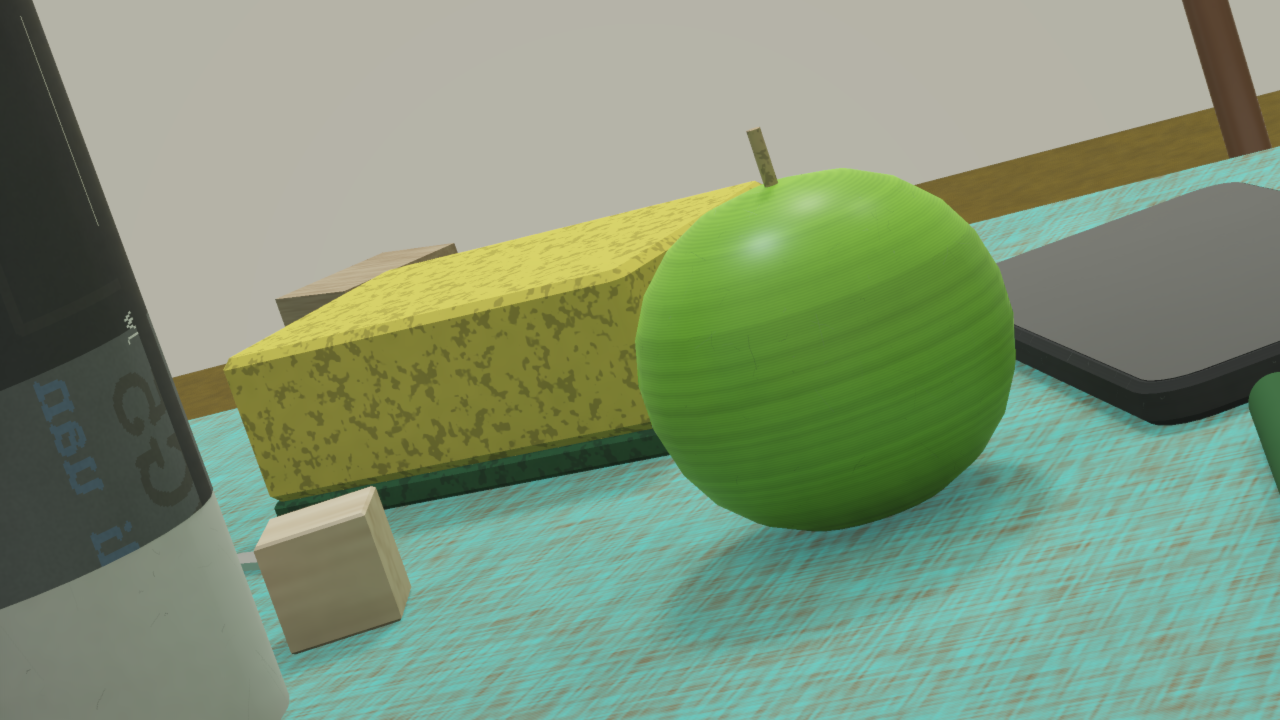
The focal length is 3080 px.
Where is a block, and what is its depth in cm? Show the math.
Location: (333, 570)
Edge pixels: (311, 506), (354, 635)
Size in the image = sqrt((354 - 311)**2 + (635 - 506)**2) = 136 px
True size ~ 2.7 cm
Distance from the camera = focal length * true size / size in the image = 3080 * 2.7 / 136 = 61.1 cm
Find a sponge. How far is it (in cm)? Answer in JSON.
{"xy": [466, 368], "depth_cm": 65.2}
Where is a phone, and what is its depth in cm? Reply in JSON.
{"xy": [1158, 304], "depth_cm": 58.4}
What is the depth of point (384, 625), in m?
0.575
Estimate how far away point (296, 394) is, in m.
0.676
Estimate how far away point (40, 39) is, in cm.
51.9
